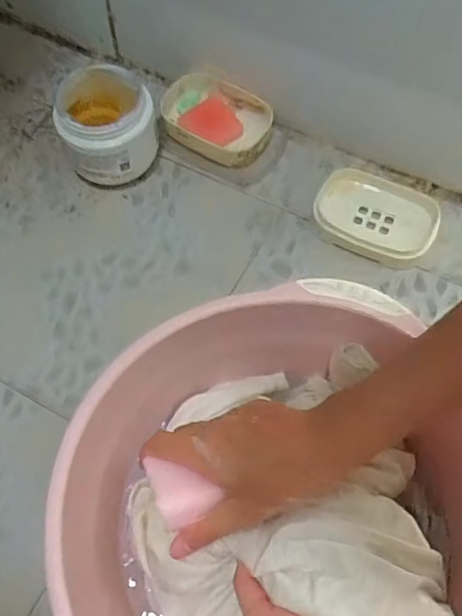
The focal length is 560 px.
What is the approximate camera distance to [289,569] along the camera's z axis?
32.6 centimetres

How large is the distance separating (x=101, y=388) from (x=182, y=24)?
1.460 feet

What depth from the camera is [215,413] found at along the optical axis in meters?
0.45

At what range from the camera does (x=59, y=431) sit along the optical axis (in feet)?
1.62

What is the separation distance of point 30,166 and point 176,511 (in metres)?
0.45

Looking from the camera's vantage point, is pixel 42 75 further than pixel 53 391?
Yes

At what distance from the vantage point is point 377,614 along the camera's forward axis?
1.021ft

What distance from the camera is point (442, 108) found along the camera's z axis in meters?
0.59

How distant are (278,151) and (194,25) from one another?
0.16 metres

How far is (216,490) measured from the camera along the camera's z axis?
0.35m

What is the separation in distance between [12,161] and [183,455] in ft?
1.42

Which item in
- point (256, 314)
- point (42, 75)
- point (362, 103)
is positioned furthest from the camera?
point (42, 75)

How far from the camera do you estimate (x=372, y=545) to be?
0.34 metres

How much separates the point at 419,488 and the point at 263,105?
426 millimetres

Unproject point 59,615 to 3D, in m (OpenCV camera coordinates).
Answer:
(-0.101, 0.181, 0.311)

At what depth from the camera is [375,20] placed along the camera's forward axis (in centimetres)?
52.2

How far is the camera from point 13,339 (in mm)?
534

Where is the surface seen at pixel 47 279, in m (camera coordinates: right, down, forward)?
(-0.189, -0.029, 0.571)

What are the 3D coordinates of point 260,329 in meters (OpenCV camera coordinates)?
(0.022, 0.017, 0.428)

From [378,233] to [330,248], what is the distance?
5.0cm

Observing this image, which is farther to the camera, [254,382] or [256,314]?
[254,382]

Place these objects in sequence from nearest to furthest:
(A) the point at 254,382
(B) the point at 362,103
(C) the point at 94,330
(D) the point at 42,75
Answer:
(A) the point at 254,382 → (C) the point at 94,330 → (B) the point at 362,103 → (D) the point at 42,75

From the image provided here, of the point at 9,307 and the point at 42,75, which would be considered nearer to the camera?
the point at 9,307
